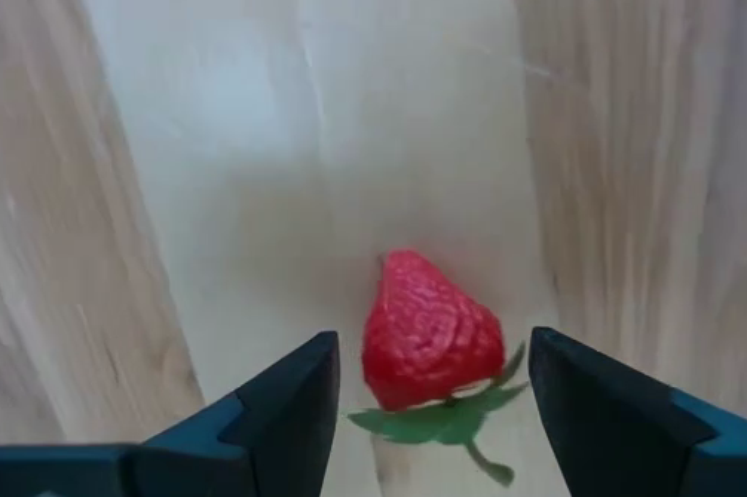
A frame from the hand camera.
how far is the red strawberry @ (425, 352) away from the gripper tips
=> 1.5 centimetres.
